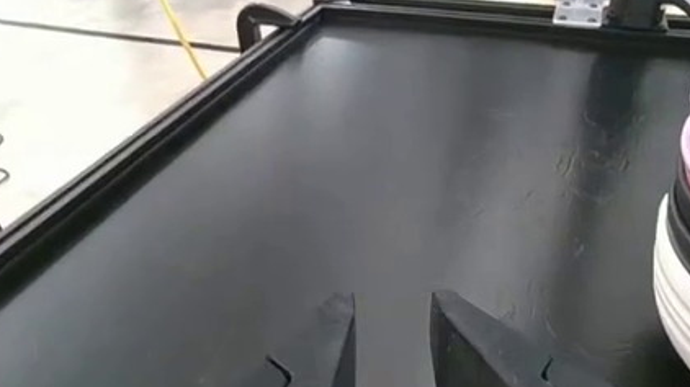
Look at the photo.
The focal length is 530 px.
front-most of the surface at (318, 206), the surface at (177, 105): The surface at (318, 206).
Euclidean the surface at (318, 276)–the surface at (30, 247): 19.8 centimetres.
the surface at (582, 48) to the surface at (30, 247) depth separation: 23.2 centimetres.
